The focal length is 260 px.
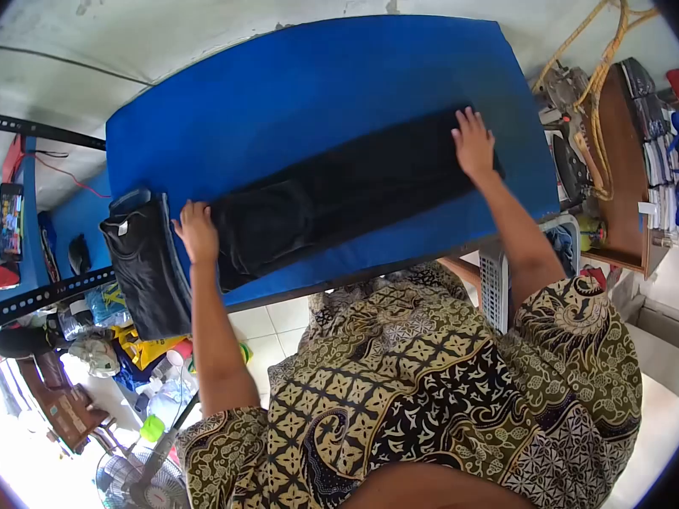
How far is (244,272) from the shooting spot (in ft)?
1.623

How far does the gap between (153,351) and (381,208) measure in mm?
1489

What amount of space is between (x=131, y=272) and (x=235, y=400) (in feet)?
1.364

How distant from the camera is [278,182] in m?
0.466

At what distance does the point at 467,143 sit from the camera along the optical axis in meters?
0.435

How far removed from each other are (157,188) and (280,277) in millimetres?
369

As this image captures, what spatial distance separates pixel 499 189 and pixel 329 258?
357mm

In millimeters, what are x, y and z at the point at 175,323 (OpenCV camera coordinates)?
(-383, 168, 511)

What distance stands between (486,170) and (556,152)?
40.7cm

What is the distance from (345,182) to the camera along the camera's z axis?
45.0 centimetres

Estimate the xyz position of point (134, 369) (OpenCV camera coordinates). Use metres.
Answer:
(-1.276, 0.749, 1.138)

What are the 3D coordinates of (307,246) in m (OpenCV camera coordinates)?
(-0.060, -0.015, 0.491)

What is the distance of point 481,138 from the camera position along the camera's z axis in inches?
16.97

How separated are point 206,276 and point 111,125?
57.7 cm

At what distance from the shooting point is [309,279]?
1.761ft

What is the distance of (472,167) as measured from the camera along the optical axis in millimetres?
428

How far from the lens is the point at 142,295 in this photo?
0.482 m

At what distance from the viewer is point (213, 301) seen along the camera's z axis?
15.29 inches
